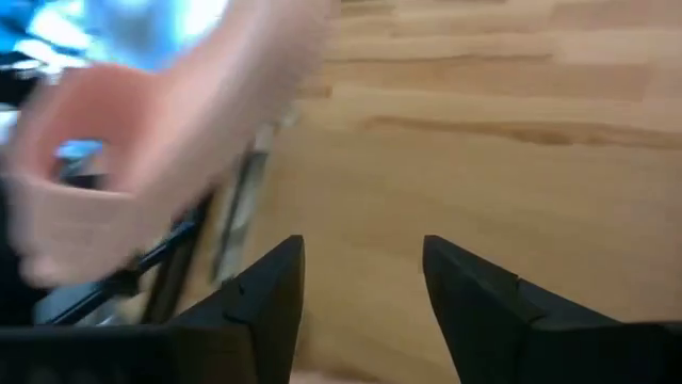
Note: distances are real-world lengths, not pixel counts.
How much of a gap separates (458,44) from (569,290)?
13.82 inches

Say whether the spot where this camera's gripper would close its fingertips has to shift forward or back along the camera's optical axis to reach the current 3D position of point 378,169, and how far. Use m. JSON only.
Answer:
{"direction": "forward", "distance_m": 0.245}

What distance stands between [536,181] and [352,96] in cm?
30.1

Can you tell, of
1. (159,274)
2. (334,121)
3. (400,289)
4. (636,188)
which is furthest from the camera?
(159,274)

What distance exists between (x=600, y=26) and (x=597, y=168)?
178 millimetres

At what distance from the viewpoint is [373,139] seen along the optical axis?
36.7 cm

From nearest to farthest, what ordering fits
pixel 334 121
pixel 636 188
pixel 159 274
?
pixel 636 188
pixel 334 121
pixel 159 274

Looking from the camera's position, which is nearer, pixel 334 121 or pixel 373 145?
pixel 373 145

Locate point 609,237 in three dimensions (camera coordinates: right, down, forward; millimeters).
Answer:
(284, 50, 361)

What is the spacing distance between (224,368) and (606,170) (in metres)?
0.46

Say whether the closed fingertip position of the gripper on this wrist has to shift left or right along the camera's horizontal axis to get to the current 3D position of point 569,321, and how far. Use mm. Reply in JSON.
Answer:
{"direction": "right", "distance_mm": 29}

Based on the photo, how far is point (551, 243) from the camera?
384mm

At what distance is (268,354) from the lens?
0.07 meters

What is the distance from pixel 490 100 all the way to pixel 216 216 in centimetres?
50.3

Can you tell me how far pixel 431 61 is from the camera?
0.51 meters

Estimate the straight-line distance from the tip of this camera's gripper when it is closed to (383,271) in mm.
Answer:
223

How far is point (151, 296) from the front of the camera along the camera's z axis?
0.67 m

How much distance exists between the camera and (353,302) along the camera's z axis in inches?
12.92

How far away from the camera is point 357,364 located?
375 mm

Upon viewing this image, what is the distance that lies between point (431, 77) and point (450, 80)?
3.0cm

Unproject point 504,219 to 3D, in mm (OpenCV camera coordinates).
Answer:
(197, 36, 413)

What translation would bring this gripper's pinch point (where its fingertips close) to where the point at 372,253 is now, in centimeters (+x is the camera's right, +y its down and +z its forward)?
(2.1, 4.2, 22.3)

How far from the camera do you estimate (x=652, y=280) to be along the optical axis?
0.34m

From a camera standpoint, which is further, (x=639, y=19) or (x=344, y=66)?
(x=344, y=66)

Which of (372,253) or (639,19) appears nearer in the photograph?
(372,253)

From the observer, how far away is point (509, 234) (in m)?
0.41

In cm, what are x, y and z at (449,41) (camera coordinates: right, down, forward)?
(16.1, -21.7, 50.6)
